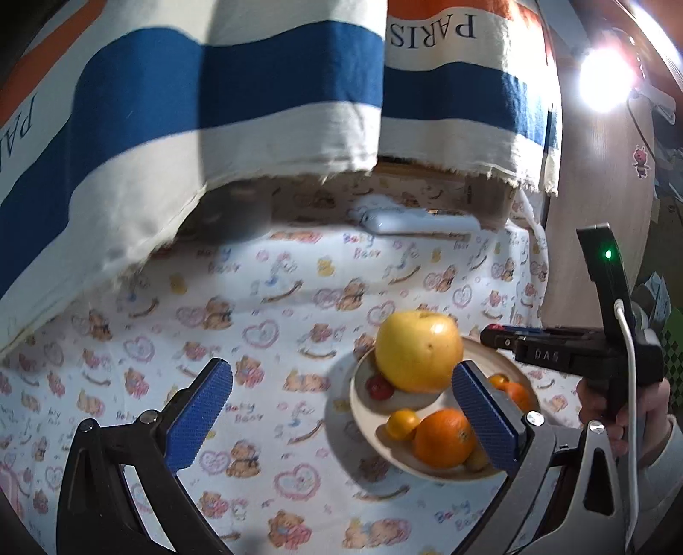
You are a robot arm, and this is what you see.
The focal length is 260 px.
estimated depth of the point at [281, 474]: 164 mm
lens-to-hanging striped towel at [213, 106] distance: 126 mm
the point at [398, 142] camera depth: 262 mm
nearest to cam (the point at [357, 298]|the point at [556, 319]): the point at [357, 298]
camera depth of the point at [130, 188]: 78 mm
depth reading for the point at [344, 282]: 251 mm
